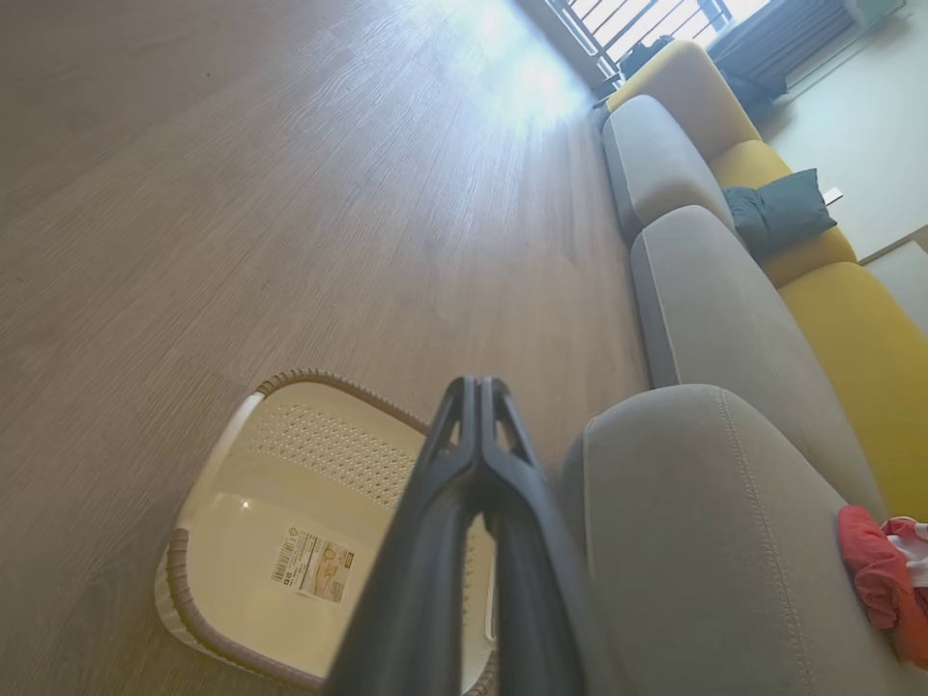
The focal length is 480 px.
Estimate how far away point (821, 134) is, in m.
2.472
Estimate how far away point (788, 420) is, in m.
0.978
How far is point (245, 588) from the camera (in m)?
0.427
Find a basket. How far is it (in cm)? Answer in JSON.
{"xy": [262, 513], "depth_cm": 47.2}
